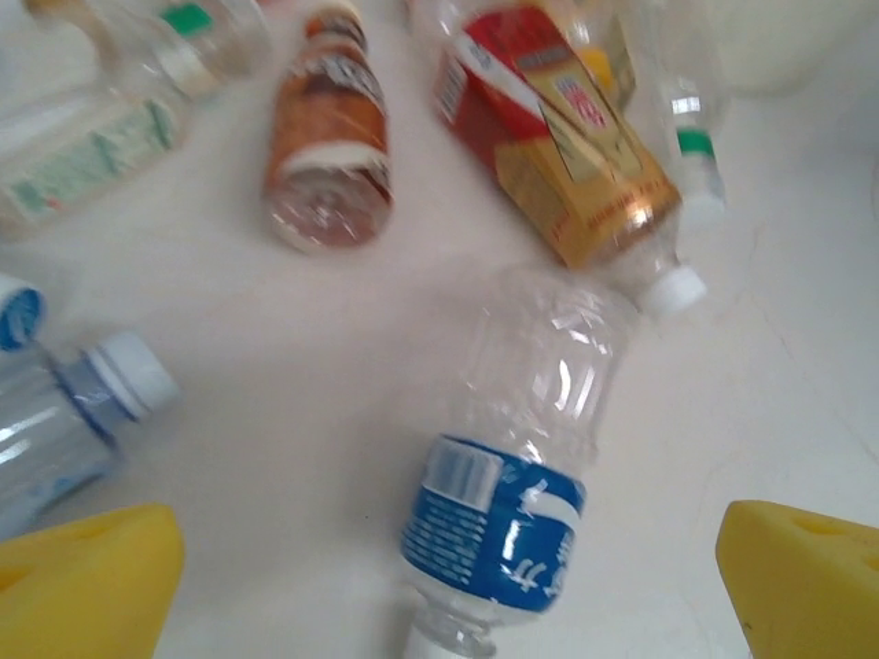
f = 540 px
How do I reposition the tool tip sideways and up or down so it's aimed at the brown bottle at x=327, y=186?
Left by 49 millimeters and up by 29 millimeters.
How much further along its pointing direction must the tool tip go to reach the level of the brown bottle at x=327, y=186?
About 157 millimeters.
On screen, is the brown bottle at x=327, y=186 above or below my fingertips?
Above.
